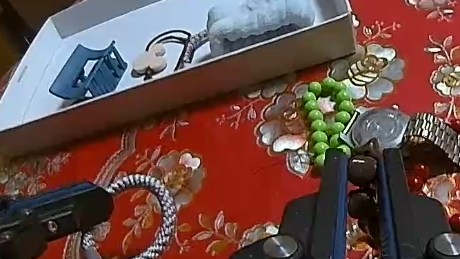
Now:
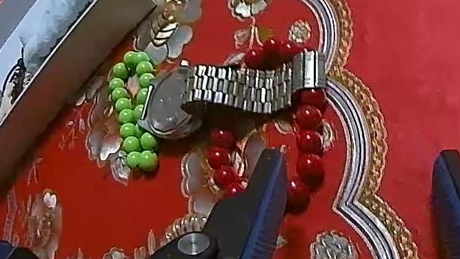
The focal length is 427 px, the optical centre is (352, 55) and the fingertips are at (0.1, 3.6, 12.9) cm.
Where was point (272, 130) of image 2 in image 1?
[459, 178]
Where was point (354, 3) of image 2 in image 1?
out of view
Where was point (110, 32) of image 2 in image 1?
[310, 55]
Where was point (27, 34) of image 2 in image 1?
[219, 14]
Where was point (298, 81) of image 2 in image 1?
out of view
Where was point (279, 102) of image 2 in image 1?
out of view
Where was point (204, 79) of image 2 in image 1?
[428, 126]
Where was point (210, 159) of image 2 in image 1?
[410, 183]
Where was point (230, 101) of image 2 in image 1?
[444, 148]
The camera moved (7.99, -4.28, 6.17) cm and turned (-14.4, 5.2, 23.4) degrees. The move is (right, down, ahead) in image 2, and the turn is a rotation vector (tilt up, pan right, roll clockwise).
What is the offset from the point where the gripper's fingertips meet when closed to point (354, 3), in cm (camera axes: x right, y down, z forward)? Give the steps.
In image 1: out of view, so can't triangulate
Depth by eye ≈ 18.3 cm
Right of the camera = (x - centre x) × depth / focal length = (354 - 352) × 18.3 / 427 = 0.1 cm
Down from the camera = (y - centre y) × depth / focal length = (3 - 55) × 18.3 / 427 = -2.2 cm
Offset = (right, down, depth) - fingertips = (0.1, -2.2, 18.3) - (0.1, 3.6, 12.9) = (0.0, -5.8, 5.4) cm
If I closed now, would that point be between the fingertips? no
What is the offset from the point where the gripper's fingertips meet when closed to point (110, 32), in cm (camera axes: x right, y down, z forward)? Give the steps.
In image 1: (310, 55)
Lens distortion: too large to triangulate
Depth by eye ≈ 23.2 cm
Right of the camera ≈ -14.9 cm
Down from the camera ≈ -1.4 cm
Offset = (right, down, depth) - fingertips = (-14.9, -1.4, 23.2) - (0.1, 3.6, 12.9) = (-15.0, -5.0, 10.3) cm
If I closed now, would that point be between the fingertips? no
